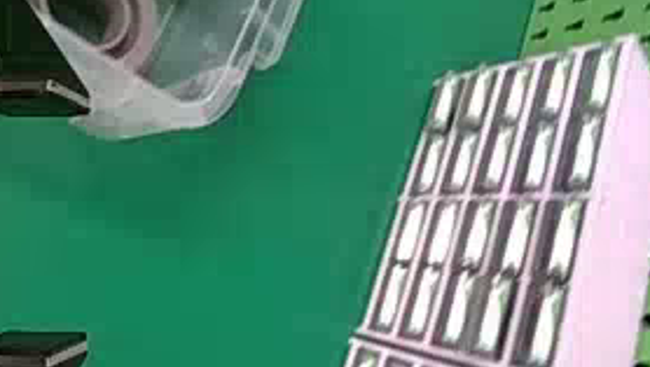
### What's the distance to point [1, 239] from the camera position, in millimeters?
About 337 mm

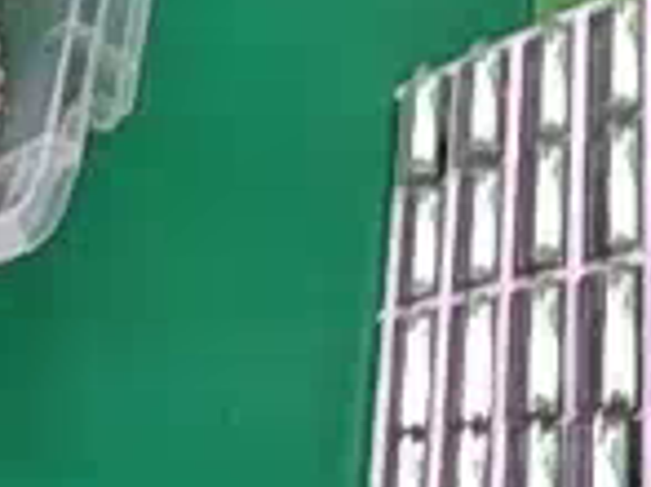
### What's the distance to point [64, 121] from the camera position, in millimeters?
About 316 mm

